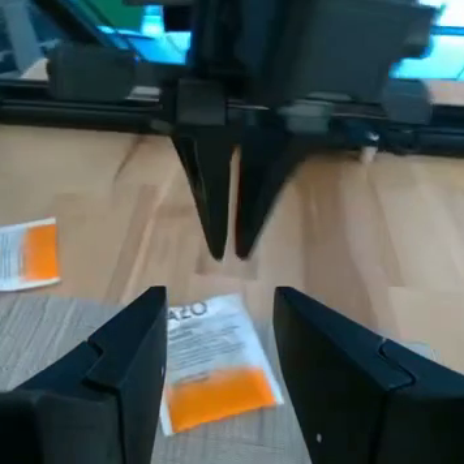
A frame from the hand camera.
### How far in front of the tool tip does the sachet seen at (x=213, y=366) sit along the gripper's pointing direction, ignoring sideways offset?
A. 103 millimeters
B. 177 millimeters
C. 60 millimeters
A.

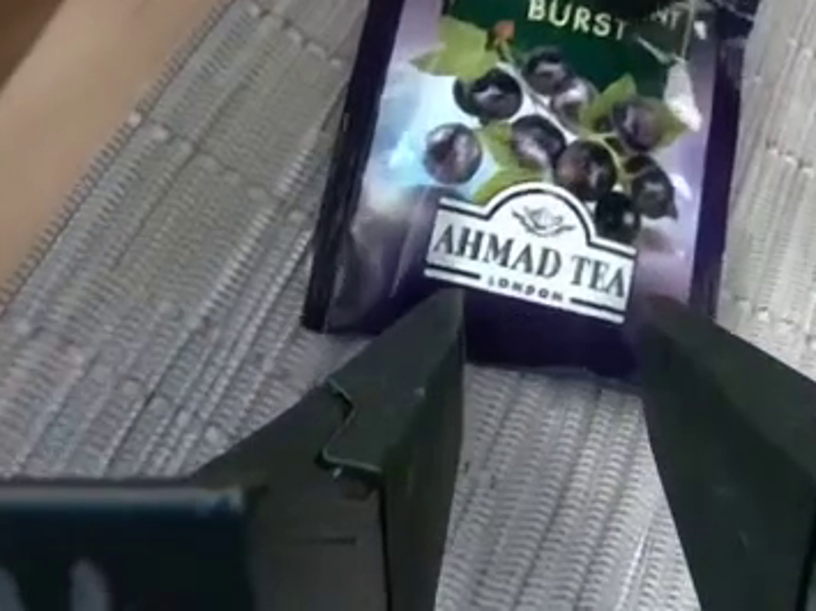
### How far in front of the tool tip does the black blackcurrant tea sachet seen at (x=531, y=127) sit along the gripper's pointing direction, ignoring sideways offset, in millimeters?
9 millimeters

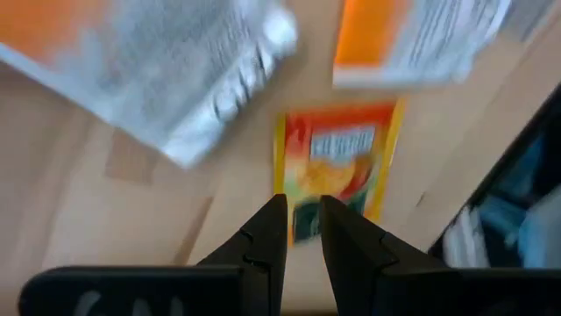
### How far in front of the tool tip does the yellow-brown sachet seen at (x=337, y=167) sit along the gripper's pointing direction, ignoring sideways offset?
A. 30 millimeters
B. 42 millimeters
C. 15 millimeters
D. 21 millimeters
B.

